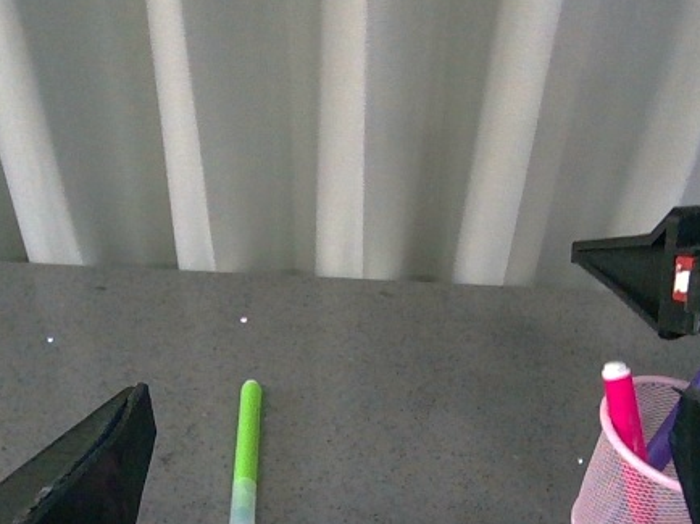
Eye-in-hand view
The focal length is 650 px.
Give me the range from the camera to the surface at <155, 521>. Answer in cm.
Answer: 40 cm.
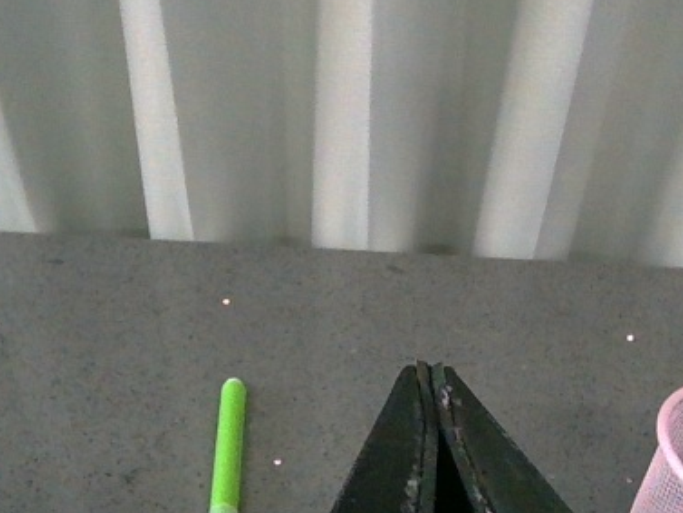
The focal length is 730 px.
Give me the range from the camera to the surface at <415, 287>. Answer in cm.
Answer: 59 cm.
